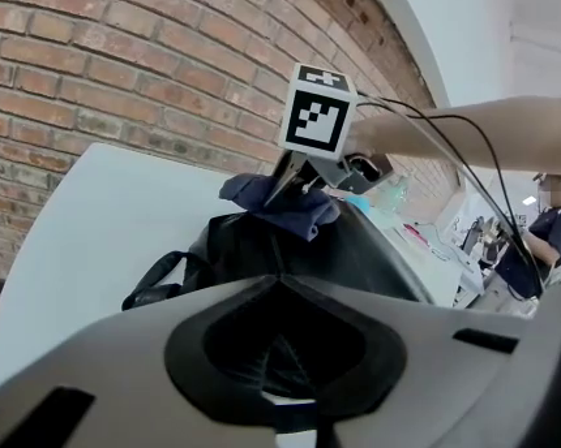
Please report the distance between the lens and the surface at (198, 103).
37.8 cm
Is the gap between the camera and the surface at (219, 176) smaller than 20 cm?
no
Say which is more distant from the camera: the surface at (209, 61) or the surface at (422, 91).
the surface at (422, 91)
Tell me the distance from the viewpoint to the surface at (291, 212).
28.7 cm
